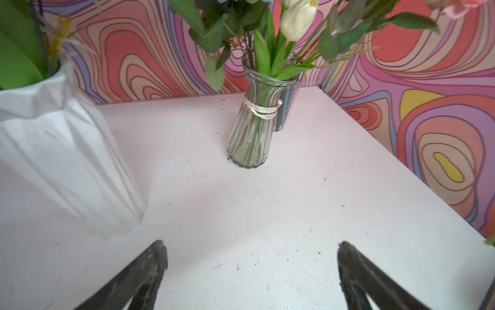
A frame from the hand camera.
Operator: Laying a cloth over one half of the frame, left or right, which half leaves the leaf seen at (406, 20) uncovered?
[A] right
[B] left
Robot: B
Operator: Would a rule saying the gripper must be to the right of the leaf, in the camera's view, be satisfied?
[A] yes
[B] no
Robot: B
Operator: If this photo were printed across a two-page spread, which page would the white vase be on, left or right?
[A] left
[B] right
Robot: A
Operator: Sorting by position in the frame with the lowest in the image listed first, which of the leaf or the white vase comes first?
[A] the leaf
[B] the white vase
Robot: B
